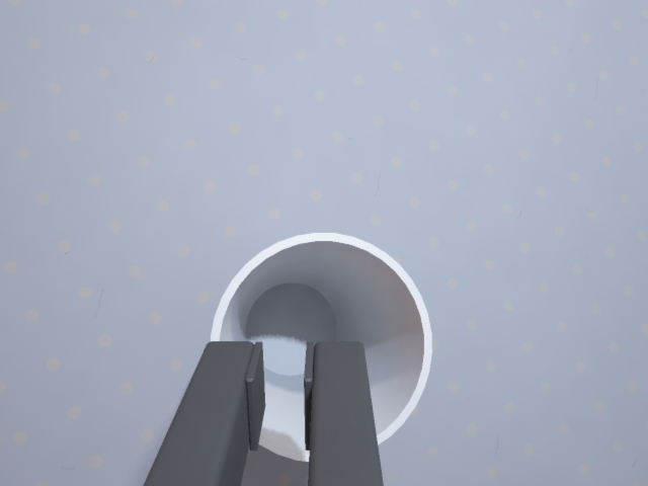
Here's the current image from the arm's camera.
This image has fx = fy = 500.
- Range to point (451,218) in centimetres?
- 30.1 cm
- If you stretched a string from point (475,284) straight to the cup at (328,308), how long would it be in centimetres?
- 9.2 cm
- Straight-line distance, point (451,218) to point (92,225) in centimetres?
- 20.3 cm
